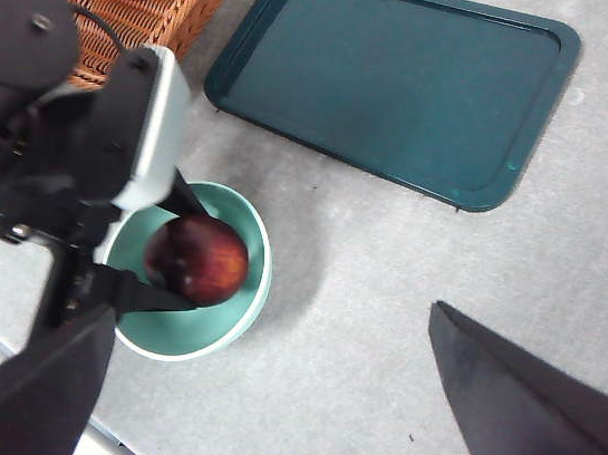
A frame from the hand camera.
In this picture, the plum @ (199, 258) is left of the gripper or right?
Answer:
Left.
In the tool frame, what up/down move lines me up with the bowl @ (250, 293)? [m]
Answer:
0.116 m down.
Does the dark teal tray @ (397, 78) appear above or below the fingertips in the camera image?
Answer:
Above.
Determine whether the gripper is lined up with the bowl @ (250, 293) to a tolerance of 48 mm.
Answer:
No.
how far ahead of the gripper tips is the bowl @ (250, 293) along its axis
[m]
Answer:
0.196 m.
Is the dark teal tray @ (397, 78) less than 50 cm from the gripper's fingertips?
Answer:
Yes.
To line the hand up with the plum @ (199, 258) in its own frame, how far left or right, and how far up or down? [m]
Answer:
0.045 m left; 0.071 m down.
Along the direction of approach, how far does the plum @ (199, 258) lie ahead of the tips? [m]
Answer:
0.165 m.
